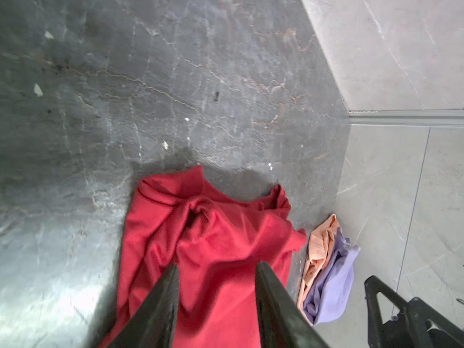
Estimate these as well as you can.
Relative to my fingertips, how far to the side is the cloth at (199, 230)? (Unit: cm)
My estimate is 1.2 cm to the left.
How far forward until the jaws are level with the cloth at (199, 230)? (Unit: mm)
Roughly 40 mm ahead of the tips.
